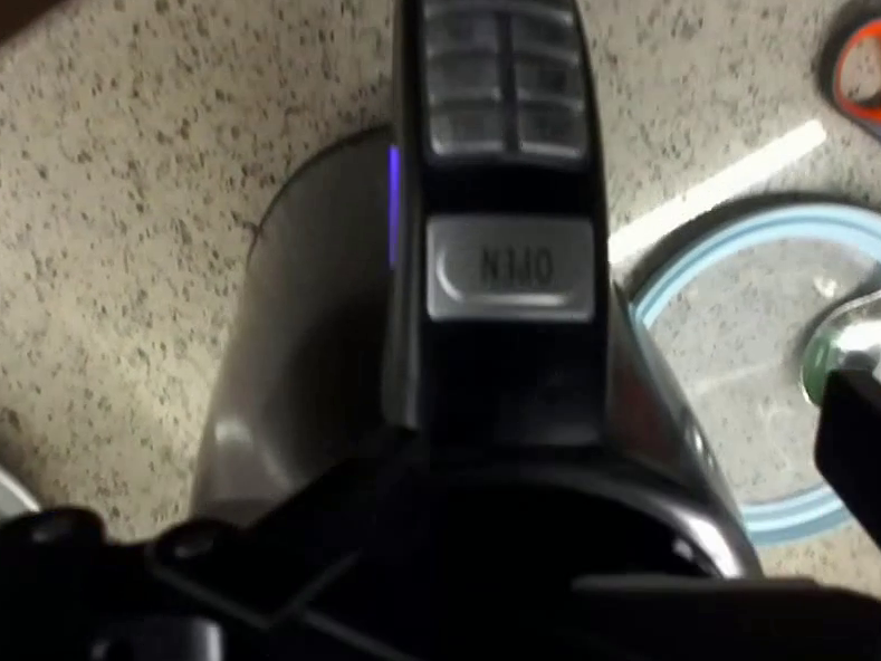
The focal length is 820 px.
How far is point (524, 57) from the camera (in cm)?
16.1
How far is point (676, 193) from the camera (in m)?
0.38
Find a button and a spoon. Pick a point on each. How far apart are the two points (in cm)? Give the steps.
Button: at (509, 264), depth ≈ 15.2 cm
Spoon: at (846, 342), depth ≈ 39.7 cm
Gap in the image plane ≈ 18.1 cm
Depth gap = 39.7 - 15.2 = 24.5 cm
Total distance = √(gap in the image plane² + depth gap²) = √(18.1² + 24.5²) = 30.5 cm
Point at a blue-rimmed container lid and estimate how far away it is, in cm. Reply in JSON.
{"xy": [733, 303], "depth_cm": 40.1}
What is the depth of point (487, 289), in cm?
15.1
